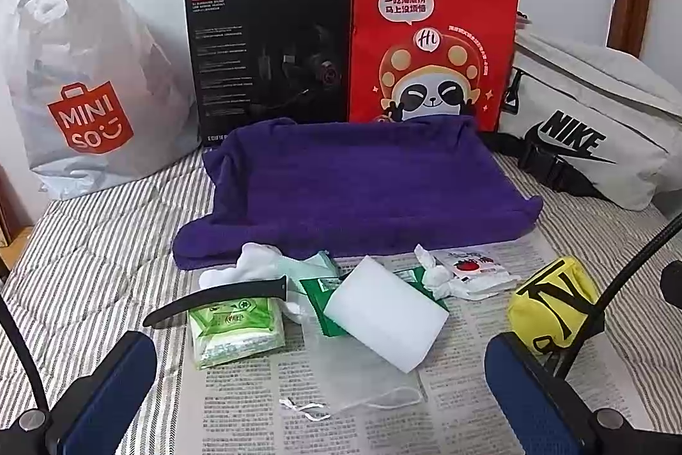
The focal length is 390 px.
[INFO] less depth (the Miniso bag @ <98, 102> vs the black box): The Miniso bag
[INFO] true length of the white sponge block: 80 mm
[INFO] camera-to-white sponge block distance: 279 mm
